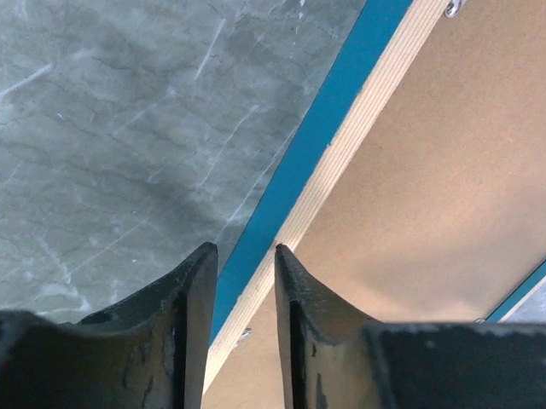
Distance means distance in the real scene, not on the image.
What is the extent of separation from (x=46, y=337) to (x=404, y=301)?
26.4cm

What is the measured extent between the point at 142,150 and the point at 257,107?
4.4cm

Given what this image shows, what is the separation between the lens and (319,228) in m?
0.179

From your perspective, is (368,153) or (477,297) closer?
(368,153)

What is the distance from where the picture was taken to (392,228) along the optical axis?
0.670 ft

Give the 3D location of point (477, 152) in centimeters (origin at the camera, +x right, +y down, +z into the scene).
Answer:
(10.8, -2.8, 19.7)

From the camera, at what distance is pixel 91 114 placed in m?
0.113

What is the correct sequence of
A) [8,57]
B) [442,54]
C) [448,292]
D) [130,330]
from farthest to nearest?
[448,292] > [442,54] > [8,57] > [130,330]

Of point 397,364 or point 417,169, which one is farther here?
point 417,169

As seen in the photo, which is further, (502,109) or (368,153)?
(502,109)

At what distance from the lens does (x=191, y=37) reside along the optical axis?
0.113m

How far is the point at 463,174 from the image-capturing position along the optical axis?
0.203 meters

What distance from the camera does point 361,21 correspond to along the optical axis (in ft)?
0.437

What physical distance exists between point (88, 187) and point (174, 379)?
80 mm

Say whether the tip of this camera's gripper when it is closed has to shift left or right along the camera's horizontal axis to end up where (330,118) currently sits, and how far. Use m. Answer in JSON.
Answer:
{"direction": "right", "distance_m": 0.033}

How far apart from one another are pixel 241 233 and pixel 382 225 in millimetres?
79

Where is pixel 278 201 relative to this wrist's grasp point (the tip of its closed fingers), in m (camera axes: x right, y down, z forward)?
(0.014, -0.020, 0.009)

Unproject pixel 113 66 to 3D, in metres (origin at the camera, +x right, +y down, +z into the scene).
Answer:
(-0.048, -0.041, 0.108)

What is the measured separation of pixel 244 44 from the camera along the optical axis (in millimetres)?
121

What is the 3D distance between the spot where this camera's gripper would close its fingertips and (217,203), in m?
0.023

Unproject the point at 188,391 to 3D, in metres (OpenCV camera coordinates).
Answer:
(-0.020, 0.045, 0.087)

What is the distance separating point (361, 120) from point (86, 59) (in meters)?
0.093

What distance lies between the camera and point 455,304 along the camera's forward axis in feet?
1.021

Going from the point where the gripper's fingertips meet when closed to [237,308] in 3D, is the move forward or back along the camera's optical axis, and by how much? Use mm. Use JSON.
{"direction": "forward", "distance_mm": 25}

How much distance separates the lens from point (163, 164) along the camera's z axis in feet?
0.438

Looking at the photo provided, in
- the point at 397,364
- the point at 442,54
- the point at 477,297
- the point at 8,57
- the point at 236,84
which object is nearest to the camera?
the point at 397,364

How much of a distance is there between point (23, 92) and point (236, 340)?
0.144 meters
